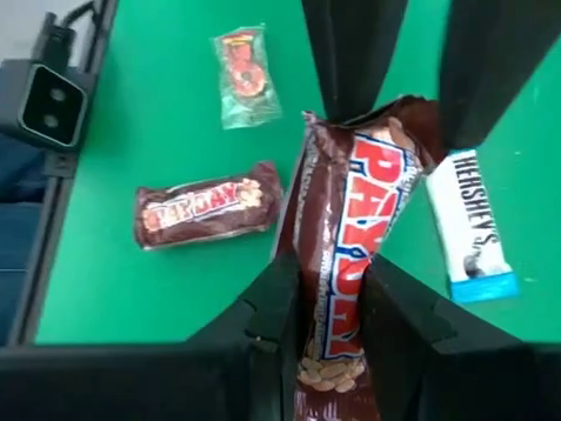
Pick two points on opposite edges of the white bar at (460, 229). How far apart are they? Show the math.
Real span ≈ 3.1 cm
Edge pixels: (439, 234), (495, 222)
Span in the image = √((495 − 439)² + (234 − 222)²) = 57 px
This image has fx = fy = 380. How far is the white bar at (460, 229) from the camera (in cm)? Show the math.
Depth = focal length × real span ÷ span in the image = 380 × 3.1 ÷ 57 = 20.7 cm
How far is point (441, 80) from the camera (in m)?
0.068
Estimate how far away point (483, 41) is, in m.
0.060
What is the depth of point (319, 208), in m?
0.091
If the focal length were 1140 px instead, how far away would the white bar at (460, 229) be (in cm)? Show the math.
Depth = focal length × real span ÷ span in the image = 1140 × 3.1 ÷ 57 = 62.0 cm
